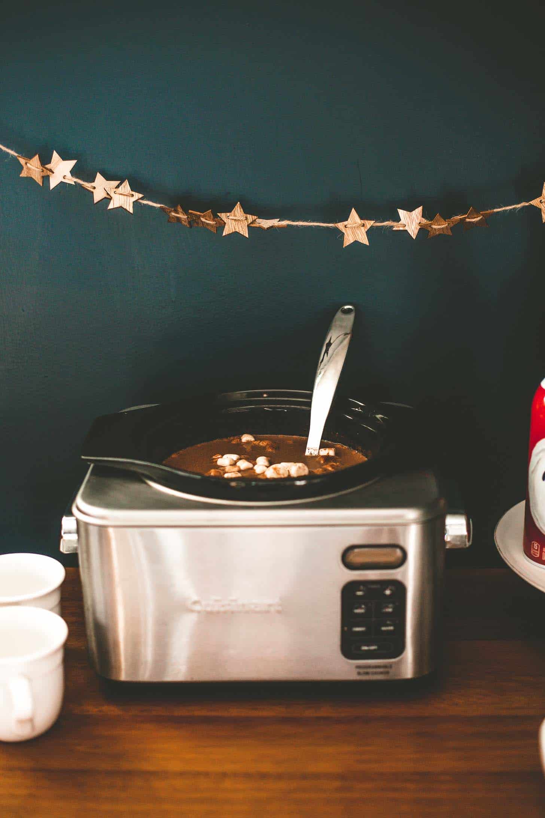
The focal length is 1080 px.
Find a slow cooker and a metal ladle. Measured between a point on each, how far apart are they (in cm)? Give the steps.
Slow cooker: at (261, 547), depth ≈ 96.4 cm
Metal ladle: at (329, 375), depth ≈ 114.2 cm
Difference in the image plane ≈ 17.4 cm
Depth difference = 114.2 - 96.4 = 17.8 cm
Distance = √(difference in the image plane² + depth difference²) = √(17.4² + 17.8²) = 24.9 cm
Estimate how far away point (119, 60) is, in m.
1.168
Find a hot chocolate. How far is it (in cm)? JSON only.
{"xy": [261, 457], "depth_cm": 109.1}
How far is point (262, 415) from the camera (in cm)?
118.9
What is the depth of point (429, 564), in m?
0.979
